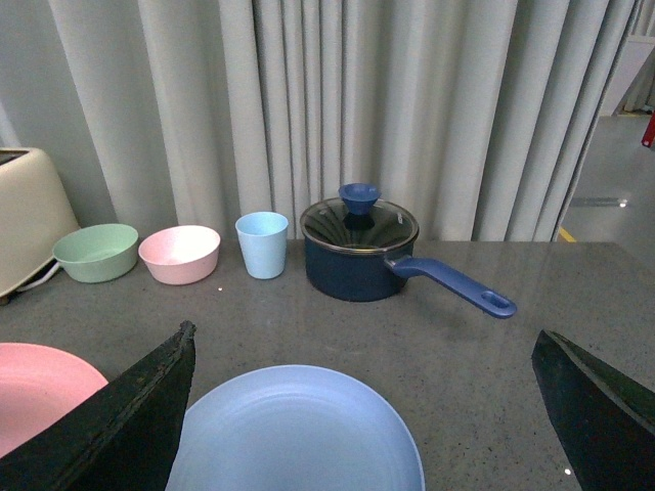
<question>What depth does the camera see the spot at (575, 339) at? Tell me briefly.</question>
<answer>The spot at (575, 339) is at a depth of 51.6 cm.</answer>
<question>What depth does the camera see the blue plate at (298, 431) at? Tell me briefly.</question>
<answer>The blue plate at (298, 431) is at a depth of 38.9 cm.</answer>
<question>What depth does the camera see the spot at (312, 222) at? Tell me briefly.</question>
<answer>The spot at (312, 222) is at a depth of 59.5 cm.</answer>
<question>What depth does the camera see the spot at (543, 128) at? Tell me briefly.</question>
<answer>The spot at (543, 128) is at a depth of 62.7 cm.</answer>
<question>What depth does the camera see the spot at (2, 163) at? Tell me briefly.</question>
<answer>The spot at (2, 163) is at a depth of 56.0 cm.</answer>
